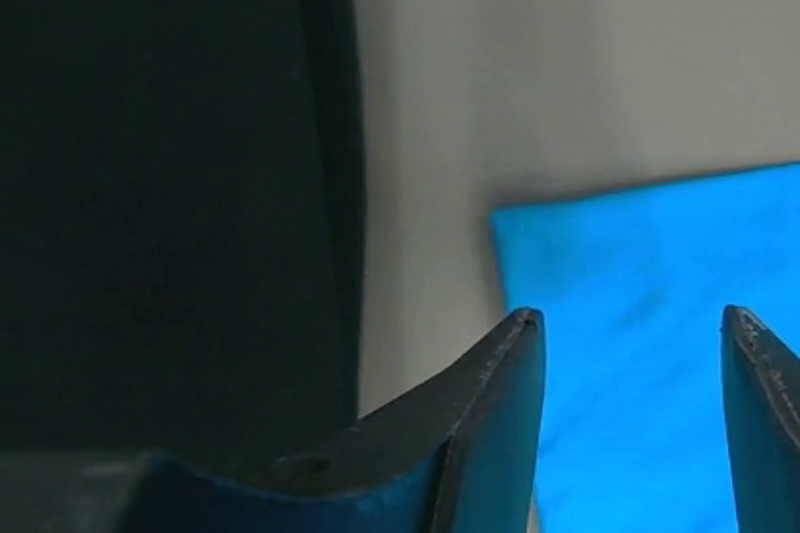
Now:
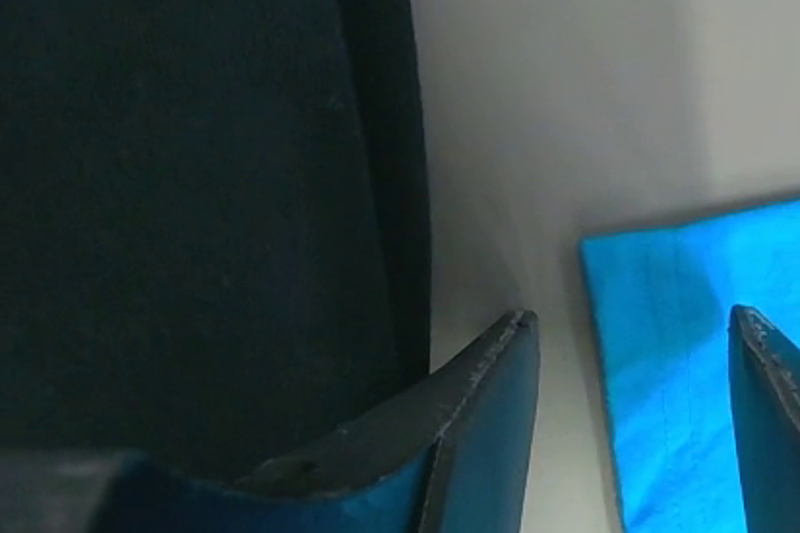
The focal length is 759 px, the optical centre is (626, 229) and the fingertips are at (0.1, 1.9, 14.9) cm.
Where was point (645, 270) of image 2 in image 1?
[546, 239]
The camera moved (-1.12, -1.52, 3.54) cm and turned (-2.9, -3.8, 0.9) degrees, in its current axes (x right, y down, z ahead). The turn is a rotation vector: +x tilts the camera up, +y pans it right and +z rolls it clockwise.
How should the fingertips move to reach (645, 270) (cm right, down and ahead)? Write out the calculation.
Same point in image 1: (546, 239)
Lens distortion: small
With the camera's turn undone = (546, 239) rotated by (2.9, 3.8, -0.9) degrees = (596, 201)
Shift in y = 201 - 270 = -69 px
Pixels from centre = 201 - 229 = -28 px
Depth = (focal length * move down - pixels from centre * move ahead) / shift = (759 * (-1.52) - (-28) * 3.54) / (-69) = (-1153.68 - (-99.12)) / (-69) = -1054.56 / (-69) = 15.3 cm
Right of the camera = (x - centre x) * depth / focal length = (645 - 626) * 15.3 / 759 = 0.4 cm
Down from the camera = (y - centre y) * depth / focal length = (270 - 229) * 15.3 / 759 = 0.8 cm
Offset = (right, down, depth) - fingertips = (0.4, 0.8, 15.3) - (0.1, 1.9, 14.9) = (0.3, -1.1, 0.4) cm
Between the fingers? maybe
